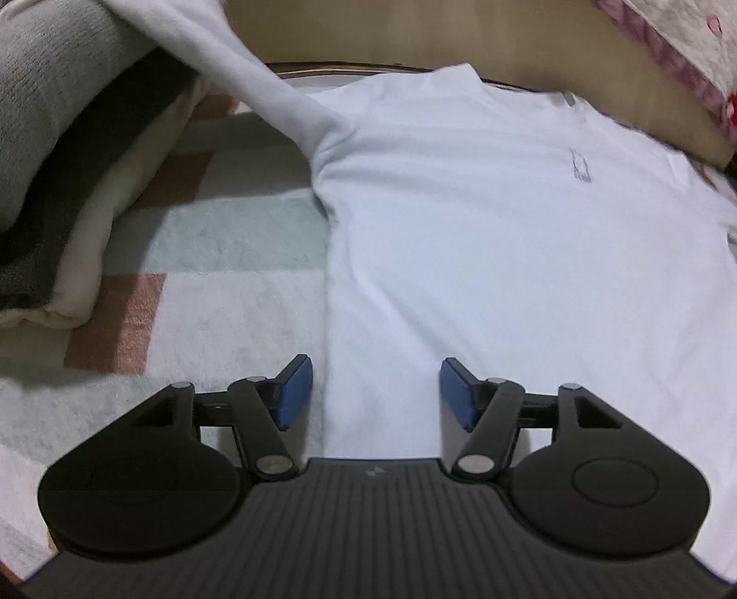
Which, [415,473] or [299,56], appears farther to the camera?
[299,56]

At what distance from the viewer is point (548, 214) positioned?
0.24 m

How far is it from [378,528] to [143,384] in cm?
17.3

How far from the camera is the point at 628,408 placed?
6.25 inches

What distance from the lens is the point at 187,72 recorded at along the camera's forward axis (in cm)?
23.6

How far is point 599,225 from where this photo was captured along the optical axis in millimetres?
244

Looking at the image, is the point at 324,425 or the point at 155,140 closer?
the point at 324,425

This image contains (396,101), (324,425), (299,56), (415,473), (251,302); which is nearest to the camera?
(415,473)

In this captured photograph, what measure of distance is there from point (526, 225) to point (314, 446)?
20.6cm

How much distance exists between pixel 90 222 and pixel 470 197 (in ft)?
0.84

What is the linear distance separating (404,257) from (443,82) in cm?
26.6

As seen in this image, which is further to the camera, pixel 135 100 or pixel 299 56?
pixel 299 56

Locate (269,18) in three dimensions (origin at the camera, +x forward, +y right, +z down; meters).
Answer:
(0.322, -0.133, -0.344)

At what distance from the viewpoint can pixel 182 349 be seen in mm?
172

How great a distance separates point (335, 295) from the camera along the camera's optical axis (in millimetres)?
193

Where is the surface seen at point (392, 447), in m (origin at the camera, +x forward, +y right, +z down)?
(0.149, 0.009, 0.075)

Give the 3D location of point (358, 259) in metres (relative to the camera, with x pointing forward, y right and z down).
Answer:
(0.206, -0.009, -0.017)

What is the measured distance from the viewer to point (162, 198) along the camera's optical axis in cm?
23.3

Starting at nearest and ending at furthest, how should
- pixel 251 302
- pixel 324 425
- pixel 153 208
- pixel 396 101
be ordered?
pixel 324 425 < pixel 251 302 < pixel 153 208 < pixel 396 101

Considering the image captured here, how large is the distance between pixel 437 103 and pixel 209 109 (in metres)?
0.25

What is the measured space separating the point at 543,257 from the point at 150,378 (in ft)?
0.86

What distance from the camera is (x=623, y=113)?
40.7 cm

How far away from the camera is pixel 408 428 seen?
155 millimetres
